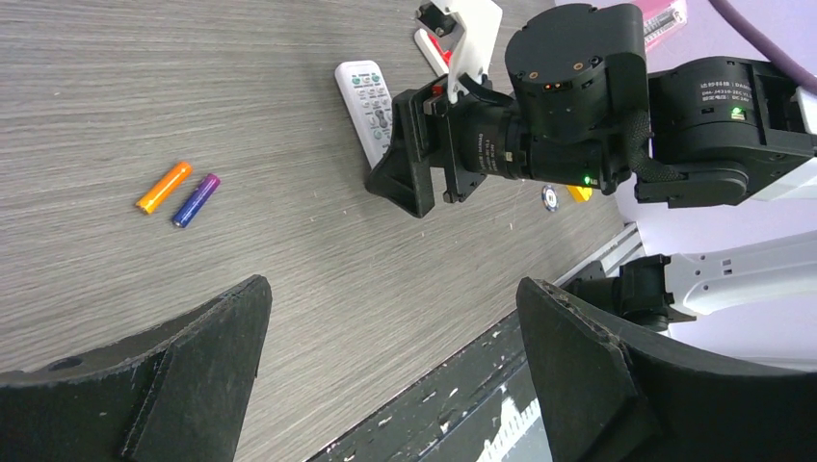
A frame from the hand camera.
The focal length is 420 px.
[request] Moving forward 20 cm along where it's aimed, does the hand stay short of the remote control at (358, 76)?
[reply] Yes
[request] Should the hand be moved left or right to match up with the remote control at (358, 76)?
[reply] With respect to the fingers, the remote control at (358, 76) is located on the left.
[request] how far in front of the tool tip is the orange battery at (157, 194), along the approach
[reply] Looking down the gripper's axis, the fingertips are behind the orange battery at (157, 194) by 11.2 cm.
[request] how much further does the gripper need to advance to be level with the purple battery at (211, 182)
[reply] The gripper's remaining advance to be level with the purple battery at (211, 182) is 13.5 cm.
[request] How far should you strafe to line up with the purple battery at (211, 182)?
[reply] Centering the tool tip on the purple battery at (211, 182) calls for a sideways translation of 13.7 cm to the left.
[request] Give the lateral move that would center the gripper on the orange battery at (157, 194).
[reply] Lining my fingers up with the orange battery at (157, 194) takes a sideways move of 16.1 cm to the left.
